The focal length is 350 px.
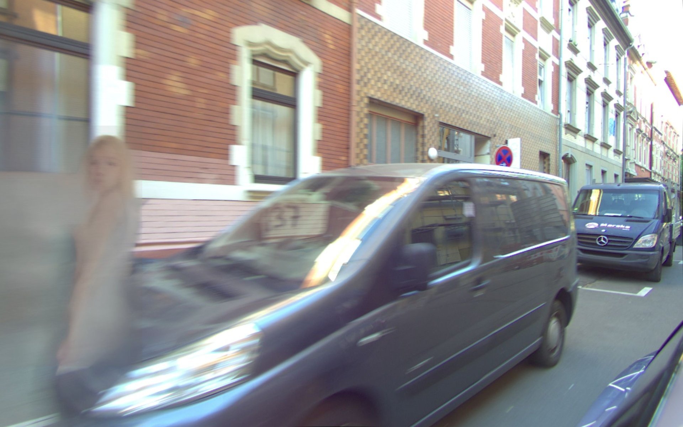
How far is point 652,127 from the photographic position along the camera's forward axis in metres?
28.5

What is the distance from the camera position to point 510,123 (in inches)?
460

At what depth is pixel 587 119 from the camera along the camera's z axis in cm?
1722

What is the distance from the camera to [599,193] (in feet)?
35.3

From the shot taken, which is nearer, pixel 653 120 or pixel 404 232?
pixel 404 232

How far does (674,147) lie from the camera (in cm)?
3685

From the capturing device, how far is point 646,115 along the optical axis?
26696 mm

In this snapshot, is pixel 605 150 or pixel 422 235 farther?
pixel 605 150

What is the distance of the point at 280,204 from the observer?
2.83 metres

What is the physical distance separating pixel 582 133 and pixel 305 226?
19082 mm

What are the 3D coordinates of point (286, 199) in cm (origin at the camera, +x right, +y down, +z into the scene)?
(-40, -8, 284)

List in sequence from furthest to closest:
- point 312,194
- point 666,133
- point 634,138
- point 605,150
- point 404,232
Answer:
1. point 666,133
2. point 634,138
3. point 605,150
4. point 404,232
5. point 312,194

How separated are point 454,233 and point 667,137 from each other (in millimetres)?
44365

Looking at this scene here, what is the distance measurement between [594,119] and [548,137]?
6930mm

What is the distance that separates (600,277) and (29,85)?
11.2 m

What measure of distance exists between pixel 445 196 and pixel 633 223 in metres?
7.78

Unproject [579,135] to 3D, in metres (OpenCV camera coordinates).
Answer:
(11.36, -3.32, 16.51)

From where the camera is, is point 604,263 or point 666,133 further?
point 666,133

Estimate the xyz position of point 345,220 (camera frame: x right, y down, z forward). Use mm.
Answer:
(51, 60, 2047)

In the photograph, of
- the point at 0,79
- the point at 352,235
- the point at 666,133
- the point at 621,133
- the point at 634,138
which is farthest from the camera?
the point at 666,133

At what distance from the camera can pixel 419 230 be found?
2849mm

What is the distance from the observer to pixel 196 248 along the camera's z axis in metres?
2.75

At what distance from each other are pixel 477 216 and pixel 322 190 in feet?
3.62
